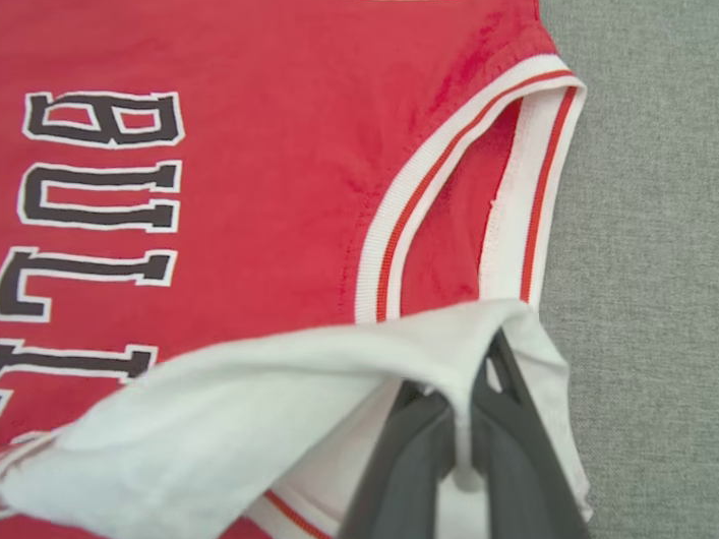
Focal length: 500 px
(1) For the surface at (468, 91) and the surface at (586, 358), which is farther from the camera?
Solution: the surface at (468, 91)
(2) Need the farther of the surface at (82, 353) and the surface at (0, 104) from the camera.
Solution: the surface at (0, 104)
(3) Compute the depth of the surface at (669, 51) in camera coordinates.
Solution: approx. 200 mm
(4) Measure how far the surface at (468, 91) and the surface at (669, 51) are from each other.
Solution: approx. 98 mm
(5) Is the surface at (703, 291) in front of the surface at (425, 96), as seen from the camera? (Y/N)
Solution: Y
